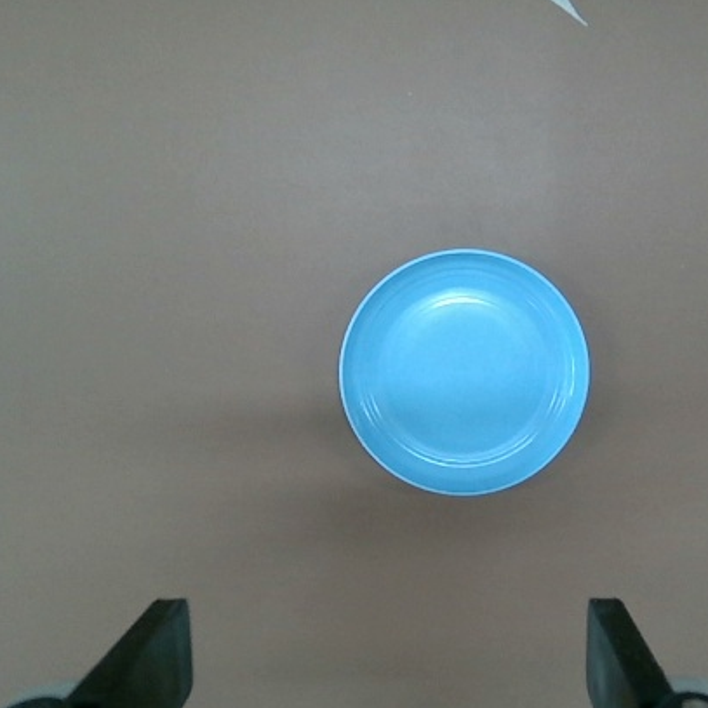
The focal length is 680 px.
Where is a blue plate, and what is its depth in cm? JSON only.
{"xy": [465, 360], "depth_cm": 55.0}
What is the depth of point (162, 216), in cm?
53.6
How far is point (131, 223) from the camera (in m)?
0.54
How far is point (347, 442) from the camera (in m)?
0.56
